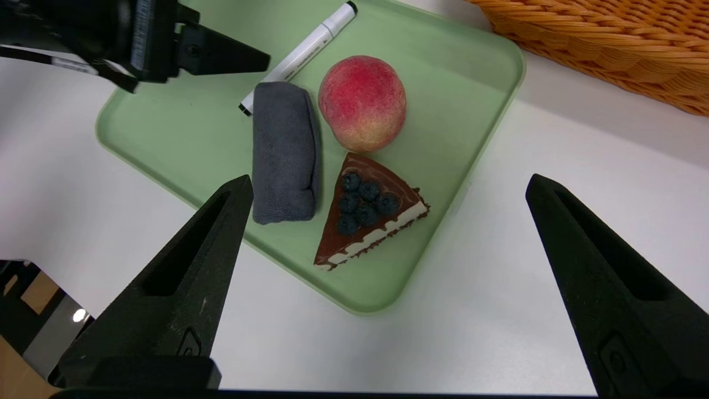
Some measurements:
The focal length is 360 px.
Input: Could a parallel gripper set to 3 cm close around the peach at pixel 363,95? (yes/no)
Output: No.
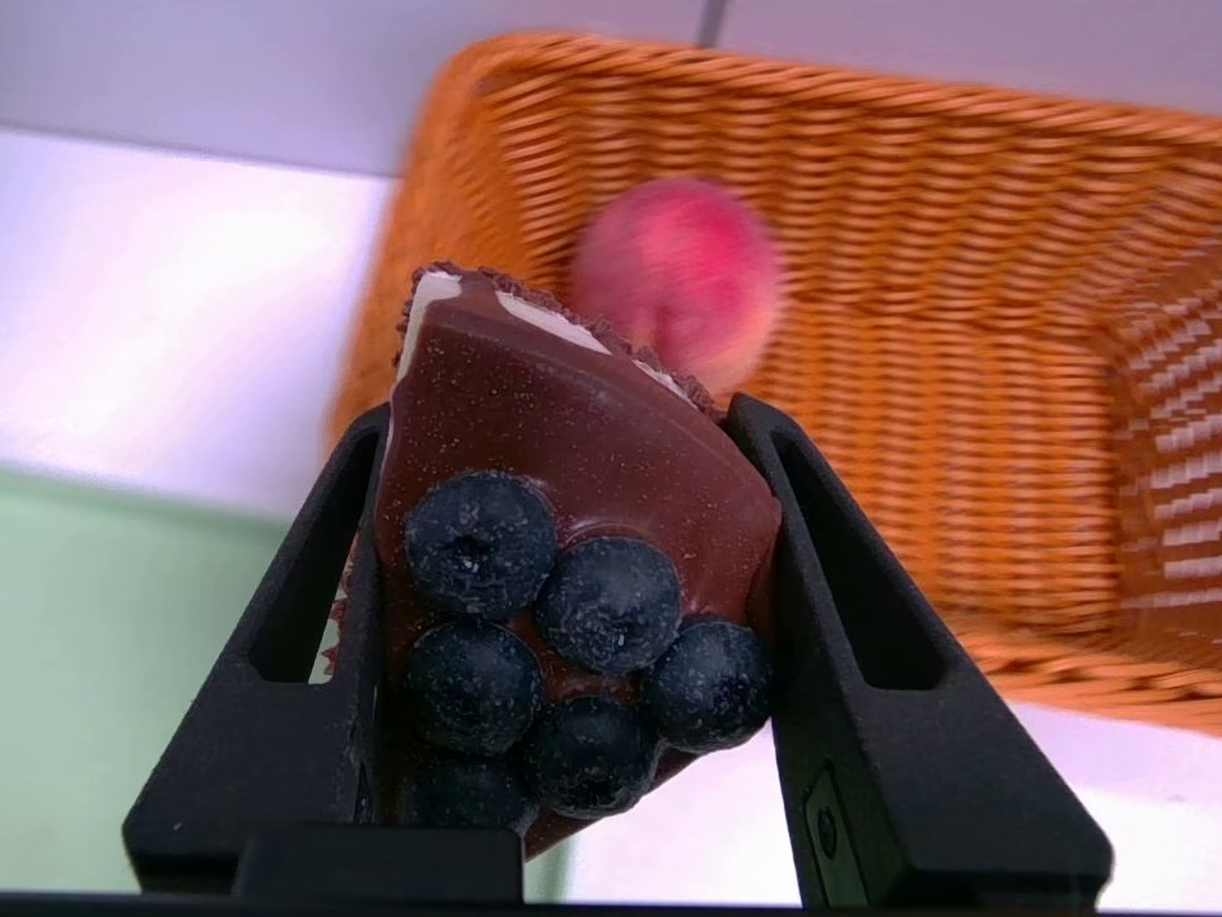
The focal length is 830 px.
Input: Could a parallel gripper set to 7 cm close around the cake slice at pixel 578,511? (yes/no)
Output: Yes.
